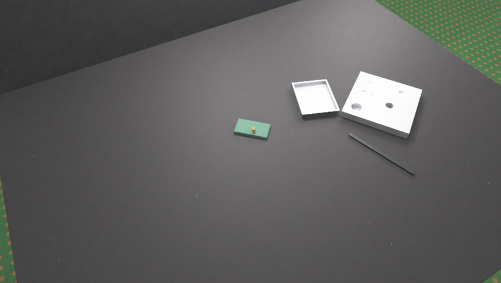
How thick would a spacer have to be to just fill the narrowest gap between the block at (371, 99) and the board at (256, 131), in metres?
0.209 m
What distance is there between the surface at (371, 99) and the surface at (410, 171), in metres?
0.254 m
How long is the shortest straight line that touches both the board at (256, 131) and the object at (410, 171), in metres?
0.217 m
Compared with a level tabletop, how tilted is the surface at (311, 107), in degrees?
0°
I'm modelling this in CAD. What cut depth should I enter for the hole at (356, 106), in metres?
0.014 m
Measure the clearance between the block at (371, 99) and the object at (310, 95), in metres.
0.007 m
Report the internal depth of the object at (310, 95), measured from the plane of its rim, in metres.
0.013 m
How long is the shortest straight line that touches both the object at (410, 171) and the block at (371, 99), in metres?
0.053 m
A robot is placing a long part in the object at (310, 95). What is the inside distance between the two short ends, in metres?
0.128 m
